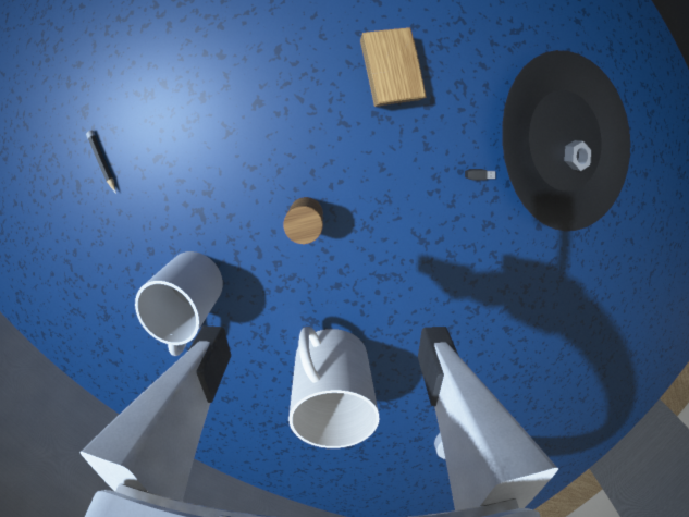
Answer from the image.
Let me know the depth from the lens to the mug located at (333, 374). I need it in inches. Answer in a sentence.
I'd estimate 12.3 inches.
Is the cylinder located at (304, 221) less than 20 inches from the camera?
Yes.
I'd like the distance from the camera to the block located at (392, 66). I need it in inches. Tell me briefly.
About 10.6 inches from the camera.
